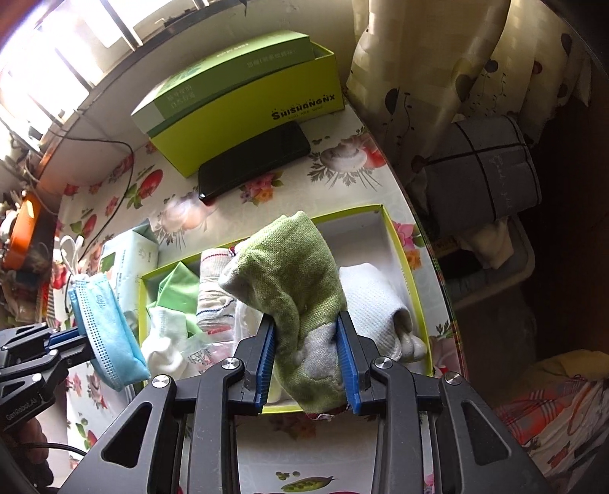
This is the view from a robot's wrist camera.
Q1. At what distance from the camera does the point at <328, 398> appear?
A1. 10.5 cm.

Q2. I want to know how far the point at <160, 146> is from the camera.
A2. 25.7 cm.

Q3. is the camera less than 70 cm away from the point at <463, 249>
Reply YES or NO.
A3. YES.

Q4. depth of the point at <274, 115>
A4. 28.2 cm.

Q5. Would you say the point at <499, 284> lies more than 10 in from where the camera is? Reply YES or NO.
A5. YES.

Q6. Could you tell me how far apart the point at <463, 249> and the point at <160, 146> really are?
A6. 62.3 cm.

